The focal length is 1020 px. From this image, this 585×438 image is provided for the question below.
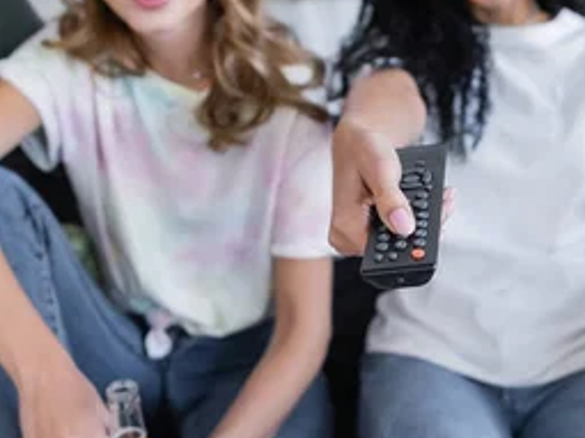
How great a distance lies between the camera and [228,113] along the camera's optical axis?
124 cm

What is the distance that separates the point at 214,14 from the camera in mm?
1314

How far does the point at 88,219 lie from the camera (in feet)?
4.35

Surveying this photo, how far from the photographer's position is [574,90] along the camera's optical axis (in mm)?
1229

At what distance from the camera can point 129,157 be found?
49.7 inches

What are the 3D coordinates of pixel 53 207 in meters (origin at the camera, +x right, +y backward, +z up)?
(-0.33, -1.48, 0.02)

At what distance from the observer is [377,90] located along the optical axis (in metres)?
1.18

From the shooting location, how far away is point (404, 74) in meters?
1.23

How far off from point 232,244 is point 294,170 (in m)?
0.13

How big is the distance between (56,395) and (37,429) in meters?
0.04

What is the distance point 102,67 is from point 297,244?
0.32 metres

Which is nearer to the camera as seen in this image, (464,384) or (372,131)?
(372,131)

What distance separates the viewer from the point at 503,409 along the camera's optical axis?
120 centimetres

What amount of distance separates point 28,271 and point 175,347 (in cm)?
21

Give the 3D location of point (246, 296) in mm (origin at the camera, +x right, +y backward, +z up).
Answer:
(-55, -1283, -96)

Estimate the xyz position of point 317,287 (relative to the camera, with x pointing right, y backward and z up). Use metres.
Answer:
(0.03, -1.21, -0.08)

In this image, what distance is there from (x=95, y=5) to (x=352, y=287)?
0.51 meters

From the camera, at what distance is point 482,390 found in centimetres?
120

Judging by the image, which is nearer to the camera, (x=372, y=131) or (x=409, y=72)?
(x=372, y=131)

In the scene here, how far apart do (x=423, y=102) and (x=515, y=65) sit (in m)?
0.14
